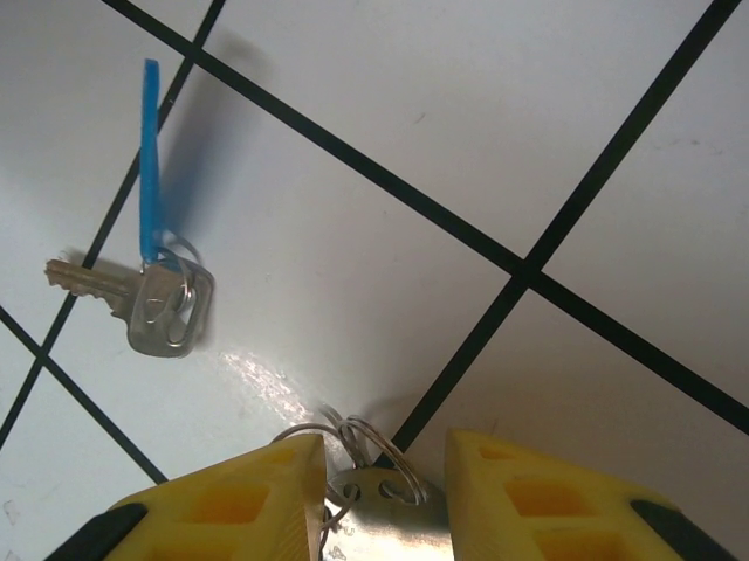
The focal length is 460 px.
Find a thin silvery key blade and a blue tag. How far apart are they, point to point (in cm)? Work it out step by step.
Thin silvery key blade: pixel (82, 281), depth ≈ 12.8 cm
Blue tag: pixel (152, 230), depth ≈ 11.6 cm
Gap across the image ≈ 2.9 cm
Depth gap = 12.8 - 11.6 = 1.2 cm
Straight-line distance = √(gap across the image² + depth gap²) = √(2.9² + 1.2²) = 3.1 cm
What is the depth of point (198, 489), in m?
0.069
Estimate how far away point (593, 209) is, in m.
0.089
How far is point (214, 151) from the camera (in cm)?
11.7
